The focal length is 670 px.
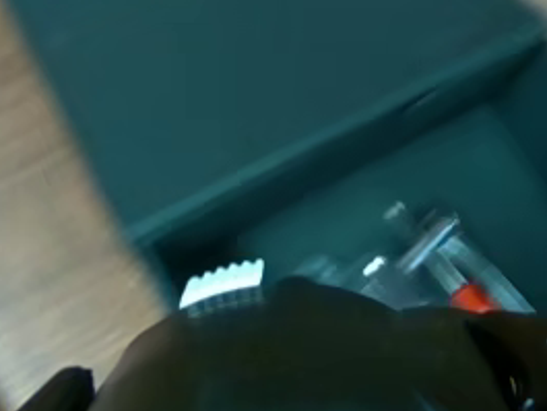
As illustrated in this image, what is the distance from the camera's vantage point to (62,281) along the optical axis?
313 millimetres

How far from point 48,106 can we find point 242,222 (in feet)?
0.380

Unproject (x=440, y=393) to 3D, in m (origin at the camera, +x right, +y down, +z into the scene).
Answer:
(0.018, 0.020, 0.072)

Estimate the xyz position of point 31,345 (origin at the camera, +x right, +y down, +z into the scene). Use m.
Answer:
(-0.106, 0.062, 0.306)

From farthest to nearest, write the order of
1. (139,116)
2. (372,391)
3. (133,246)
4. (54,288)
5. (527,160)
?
(527,160) > (54,288) > (139,116) > (133,246) > (372,391)

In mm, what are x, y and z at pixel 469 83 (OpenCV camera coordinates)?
(85, -53, 283)

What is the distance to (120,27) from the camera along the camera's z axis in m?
0.304

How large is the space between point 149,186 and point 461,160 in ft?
0.554

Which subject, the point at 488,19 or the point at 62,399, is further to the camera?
the point at 488,19

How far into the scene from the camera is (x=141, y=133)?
0.865ft

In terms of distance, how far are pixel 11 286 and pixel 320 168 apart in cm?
15.0

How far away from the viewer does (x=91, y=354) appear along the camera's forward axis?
1.006 ft

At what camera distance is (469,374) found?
0.076m

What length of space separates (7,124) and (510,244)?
25.4 centimetres

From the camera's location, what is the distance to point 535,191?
33.9cm

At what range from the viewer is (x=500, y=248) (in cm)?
33.2

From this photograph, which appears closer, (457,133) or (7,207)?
(7,207)

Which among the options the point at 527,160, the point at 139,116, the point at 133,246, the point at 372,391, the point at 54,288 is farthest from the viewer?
the point at 527,160

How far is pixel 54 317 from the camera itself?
1.015ft

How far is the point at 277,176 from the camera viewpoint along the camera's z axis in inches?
10.15

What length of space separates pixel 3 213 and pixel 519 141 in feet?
0.837

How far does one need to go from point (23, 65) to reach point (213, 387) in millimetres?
299

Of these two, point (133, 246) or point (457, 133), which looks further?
point (457, 133)
